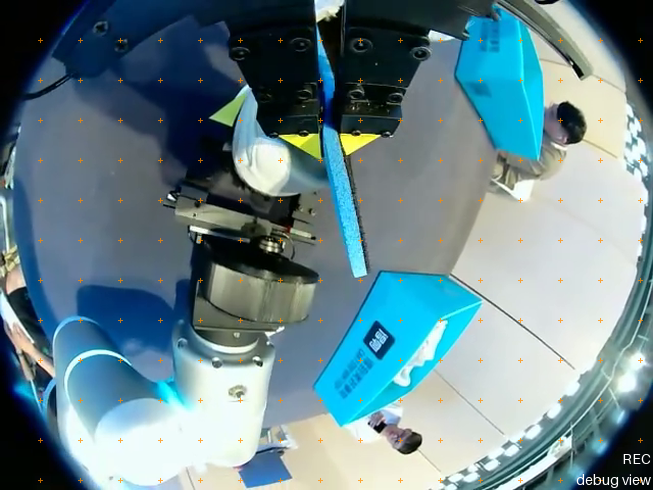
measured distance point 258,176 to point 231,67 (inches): 6
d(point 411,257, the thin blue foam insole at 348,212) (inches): 14
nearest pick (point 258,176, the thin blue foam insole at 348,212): thin blue foam insole at 348,212
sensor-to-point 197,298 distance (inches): 4
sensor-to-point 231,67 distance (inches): 6
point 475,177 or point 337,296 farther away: point 475,177
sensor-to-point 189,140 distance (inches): 6
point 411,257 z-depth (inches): 16
